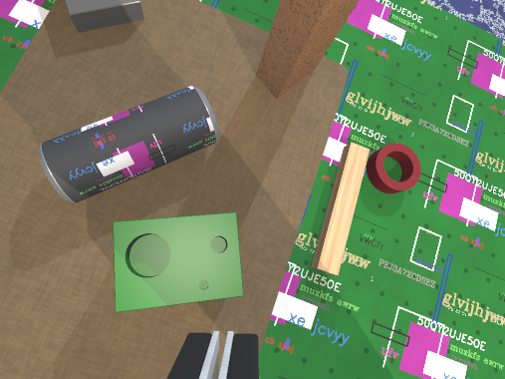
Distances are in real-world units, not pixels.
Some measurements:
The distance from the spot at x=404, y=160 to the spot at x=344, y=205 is 88 mm.
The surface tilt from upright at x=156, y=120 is 89 deg.
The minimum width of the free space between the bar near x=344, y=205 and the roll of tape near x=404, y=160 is 8 mm.
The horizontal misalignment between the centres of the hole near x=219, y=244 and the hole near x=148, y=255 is 47 mm.
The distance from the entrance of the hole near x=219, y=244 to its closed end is 13 mm.
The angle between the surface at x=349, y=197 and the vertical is 90 deg.
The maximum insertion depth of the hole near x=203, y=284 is 4 mm.
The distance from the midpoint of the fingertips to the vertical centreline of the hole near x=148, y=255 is 51 mm.
